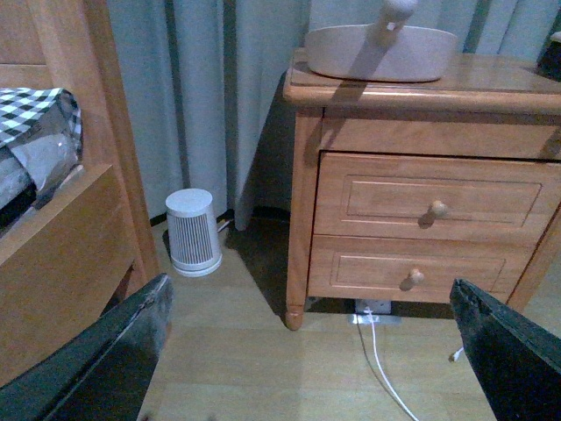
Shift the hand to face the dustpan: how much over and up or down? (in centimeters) right: 11cm / up: 3cm
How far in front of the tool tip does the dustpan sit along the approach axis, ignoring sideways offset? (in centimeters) about 40cm
